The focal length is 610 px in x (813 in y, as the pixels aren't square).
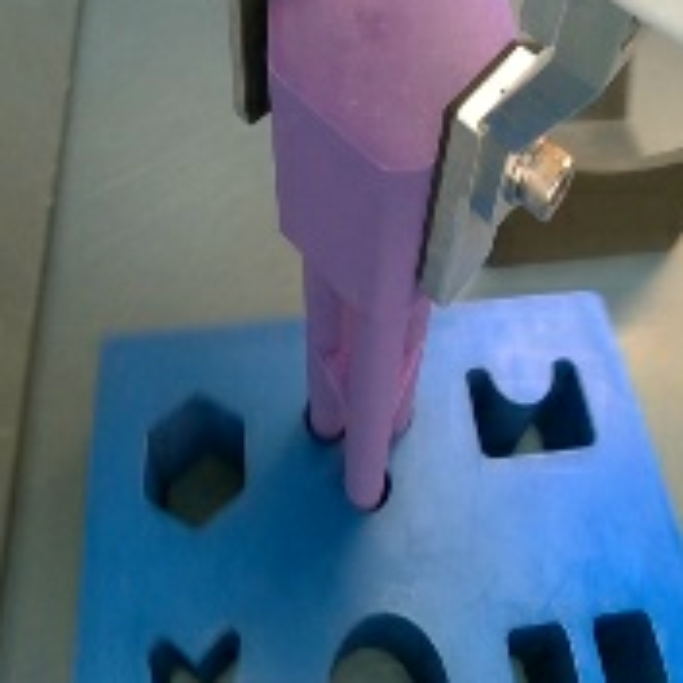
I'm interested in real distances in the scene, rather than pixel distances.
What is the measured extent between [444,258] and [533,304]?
153 millimetres

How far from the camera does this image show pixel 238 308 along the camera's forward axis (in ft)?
1.084

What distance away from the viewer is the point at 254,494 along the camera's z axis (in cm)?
23.9

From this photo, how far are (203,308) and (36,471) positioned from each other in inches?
4.02

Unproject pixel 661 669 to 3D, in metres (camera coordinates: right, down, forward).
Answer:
(0.115, 0.088, 0.228)

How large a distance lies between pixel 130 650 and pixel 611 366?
21.5 centimetres

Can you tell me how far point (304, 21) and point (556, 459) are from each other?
0.178 meters

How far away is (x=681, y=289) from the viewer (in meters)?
0.358

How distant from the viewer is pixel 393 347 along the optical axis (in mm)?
176

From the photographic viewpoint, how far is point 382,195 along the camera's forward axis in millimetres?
136

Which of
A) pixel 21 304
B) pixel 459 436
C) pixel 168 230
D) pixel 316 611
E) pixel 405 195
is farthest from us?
pixel 168 230

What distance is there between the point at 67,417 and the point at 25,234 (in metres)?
0.085

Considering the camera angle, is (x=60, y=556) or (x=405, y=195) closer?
(x=405, y=195)

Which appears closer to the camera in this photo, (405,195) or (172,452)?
(405,195)

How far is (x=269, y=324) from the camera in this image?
0.884 feet

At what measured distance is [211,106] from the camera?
38.8cm

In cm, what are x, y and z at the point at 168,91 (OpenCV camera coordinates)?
(-11.5, -12.5, 39.2)

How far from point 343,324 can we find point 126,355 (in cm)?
10.8

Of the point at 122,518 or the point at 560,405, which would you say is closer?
the point at 122,518

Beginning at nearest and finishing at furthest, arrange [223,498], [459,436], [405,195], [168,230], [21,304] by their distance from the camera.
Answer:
[405,195] → [459,436] → [223,498] → [21,304] → [168,230]

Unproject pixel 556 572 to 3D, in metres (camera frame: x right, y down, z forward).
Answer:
(0.081, 0.065, 0.237)

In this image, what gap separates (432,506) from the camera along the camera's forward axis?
0.243m

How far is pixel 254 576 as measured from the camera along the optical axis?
22.7 cm
